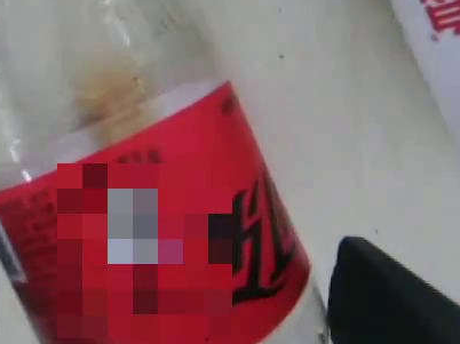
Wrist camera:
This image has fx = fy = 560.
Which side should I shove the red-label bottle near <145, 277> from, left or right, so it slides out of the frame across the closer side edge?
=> right
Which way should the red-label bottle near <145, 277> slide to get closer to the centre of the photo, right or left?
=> right
